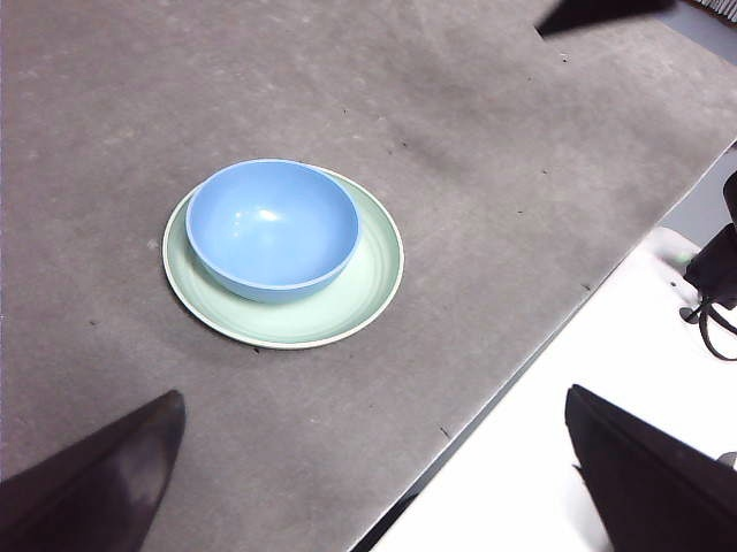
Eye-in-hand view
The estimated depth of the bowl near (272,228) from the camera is 0.473 m.
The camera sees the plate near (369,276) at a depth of 0.460 m.
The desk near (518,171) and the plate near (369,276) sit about 0.249 m from each other.
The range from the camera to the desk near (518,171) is 0.598 m.
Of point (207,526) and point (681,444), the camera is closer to point (681,444).
